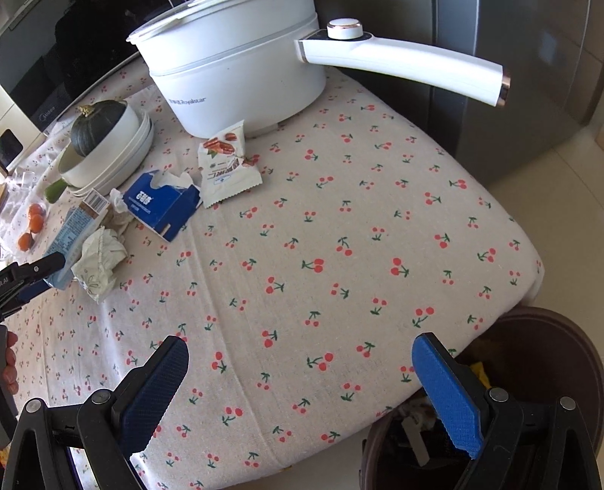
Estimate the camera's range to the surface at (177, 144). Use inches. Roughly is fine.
13 inches
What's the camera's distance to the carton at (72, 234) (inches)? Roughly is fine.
9 inches
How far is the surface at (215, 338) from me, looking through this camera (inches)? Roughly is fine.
8 inches
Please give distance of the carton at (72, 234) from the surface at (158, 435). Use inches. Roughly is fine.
9 inches
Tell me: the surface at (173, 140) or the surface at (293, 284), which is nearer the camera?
The surface at (293, 284)
